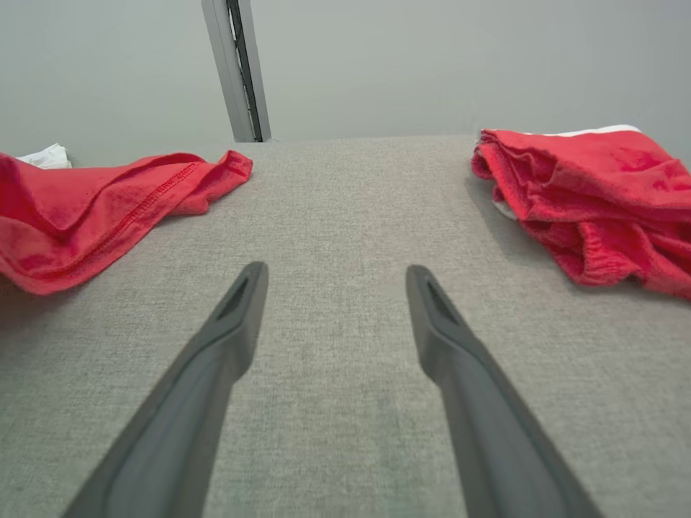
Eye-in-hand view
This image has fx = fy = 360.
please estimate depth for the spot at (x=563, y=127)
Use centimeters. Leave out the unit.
64.5
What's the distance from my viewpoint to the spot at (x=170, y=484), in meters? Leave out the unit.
0.056
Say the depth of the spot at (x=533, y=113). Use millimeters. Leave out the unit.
630
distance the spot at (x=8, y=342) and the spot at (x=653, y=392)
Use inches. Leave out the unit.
11.7
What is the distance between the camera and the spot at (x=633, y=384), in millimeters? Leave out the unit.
147
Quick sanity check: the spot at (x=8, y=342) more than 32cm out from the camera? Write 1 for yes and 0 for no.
0
